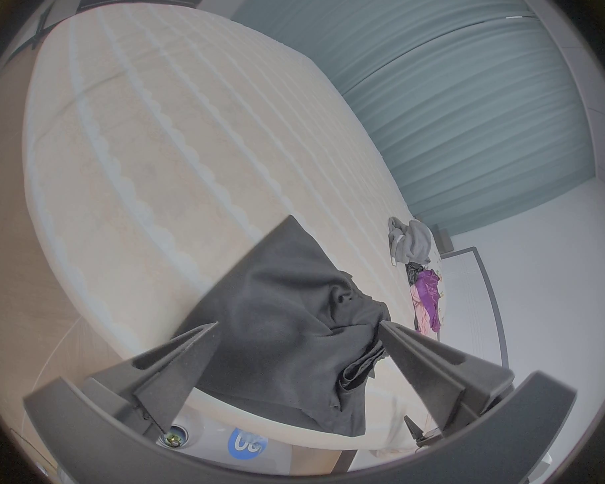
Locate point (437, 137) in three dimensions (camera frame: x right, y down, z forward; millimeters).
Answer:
(1116, -858, 1056)

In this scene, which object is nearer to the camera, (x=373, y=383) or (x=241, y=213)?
(x=241, y=213)

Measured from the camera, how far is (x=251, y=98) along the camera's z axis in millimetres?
253

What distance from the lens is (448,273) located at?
3.756 feet

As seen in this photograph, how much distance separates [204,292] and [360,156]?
681 millimetres

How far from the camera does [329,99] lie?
0.66 m

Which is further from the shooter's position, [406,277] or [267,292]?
[406,277]

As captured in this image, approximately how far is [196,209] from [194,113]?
140 millimetres

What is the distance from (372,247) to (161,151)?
43.8 cm

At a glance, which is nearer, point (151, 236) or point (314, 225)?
point (151, 236)

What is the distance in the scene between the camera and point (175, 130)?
14.4 centimetres

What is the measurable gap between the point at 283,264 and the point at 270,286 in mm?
30

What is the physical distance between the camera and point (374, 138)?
1.31m

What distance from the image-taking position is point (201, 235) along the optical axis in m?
0.14

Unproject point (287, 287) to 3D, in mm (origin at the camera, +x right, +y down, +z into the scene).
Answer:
(-16, 48, 180)

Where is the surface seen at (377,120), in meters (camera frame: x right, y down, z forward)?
(0.634, -1.024, 1.201)

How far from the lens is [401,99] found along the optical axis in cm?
101.1

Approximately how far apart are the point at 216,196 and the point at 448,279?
1.60 metres

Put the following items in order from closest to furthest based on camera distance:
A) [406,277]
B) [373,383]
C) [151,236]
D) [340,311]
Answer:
[151,236]
[340,311]
[373,383]
[406,277]

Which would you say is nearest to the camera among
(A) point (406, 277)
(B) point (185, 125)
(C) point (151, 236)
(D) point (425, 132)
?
(C) point (151, 236)

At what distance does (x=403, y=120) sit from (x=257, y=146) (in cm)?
152.0

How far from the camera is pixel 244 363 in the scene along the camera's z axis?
0.12 metres

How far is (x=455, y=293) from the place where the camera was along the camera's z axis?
97.7 cm
